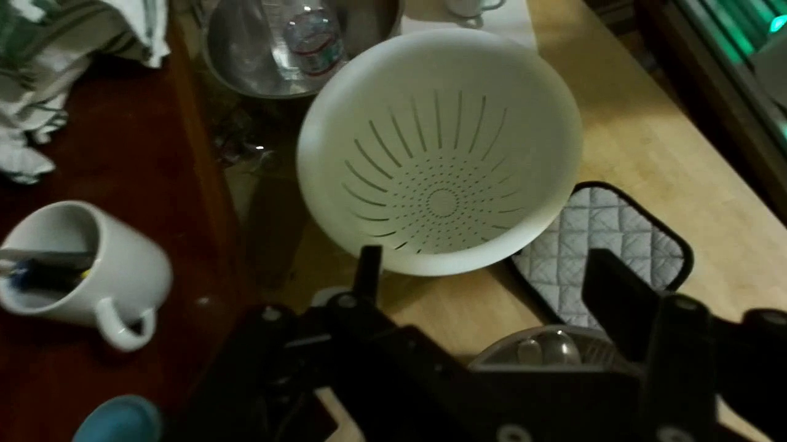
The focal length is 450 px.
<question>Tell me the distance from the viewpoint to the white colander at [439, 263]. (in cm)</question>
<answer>37.4 centimeters</answer>
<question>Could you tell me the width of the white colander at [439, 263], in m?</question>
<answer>0.262 meters</answer>
